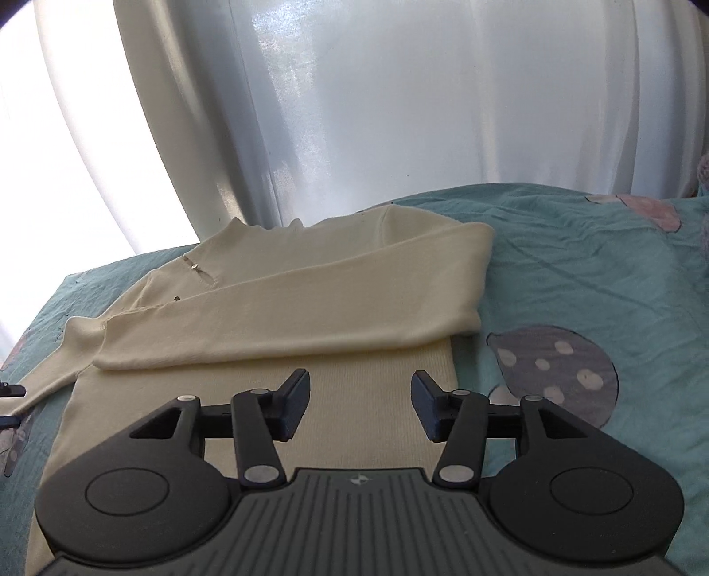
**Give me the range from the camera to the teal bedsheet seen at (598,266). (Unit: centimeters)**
Around 23.2 cm.

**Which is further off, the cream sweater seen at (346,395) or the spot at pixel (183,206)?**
The spot at pixel (183,206).

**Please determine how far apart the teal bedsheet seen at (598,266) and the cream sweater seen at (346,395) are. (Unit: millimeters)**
Around 235 mm.

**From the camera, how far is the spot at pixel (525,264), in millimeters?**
Around 259 mm.

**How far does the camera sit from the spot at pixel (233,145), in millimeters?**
Around 429 mm.

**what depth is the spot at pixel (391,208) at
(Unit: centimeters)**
Around 35.6 cm.

